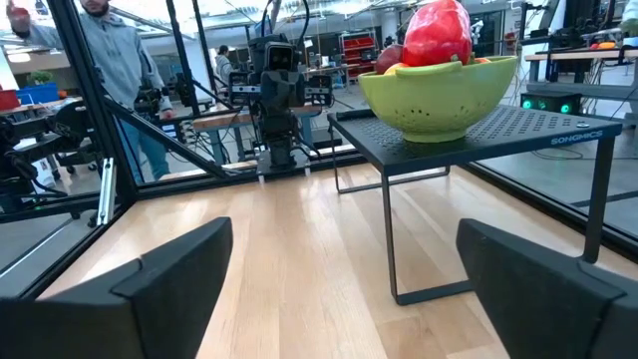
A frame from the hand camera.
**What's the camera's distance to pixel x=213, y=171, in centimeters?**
74 cm

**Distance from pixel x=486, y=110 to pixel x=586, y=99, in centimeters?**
381 cm

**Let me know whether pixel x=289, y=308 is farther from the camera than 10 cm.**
Yes

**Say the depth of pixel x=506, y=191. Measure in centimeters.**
53 cm

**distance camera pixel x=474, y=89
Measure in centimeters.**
27 cm

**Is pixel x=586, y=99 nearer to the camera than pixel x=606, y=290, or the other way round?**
Pixel x=606, y=290

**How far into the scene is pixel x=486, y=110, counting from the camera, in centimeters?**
29 cm

